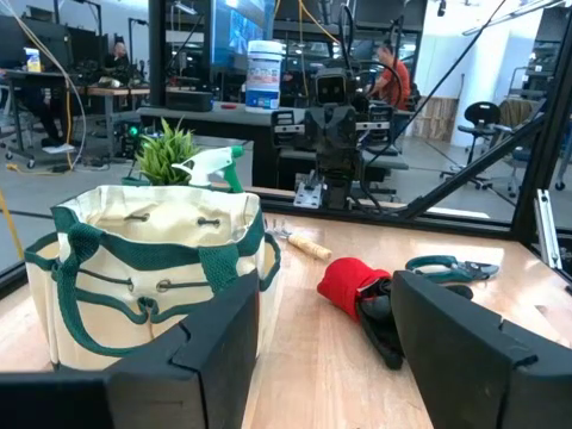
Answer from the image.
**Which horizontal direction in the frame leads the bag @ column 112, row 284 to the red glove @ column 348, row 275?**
right

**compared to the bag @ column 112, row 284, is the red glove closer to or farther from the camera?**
farther

